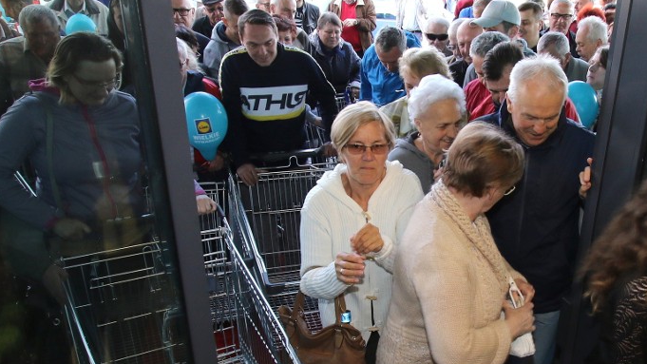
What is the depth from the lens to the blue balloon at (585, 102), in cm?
336.9
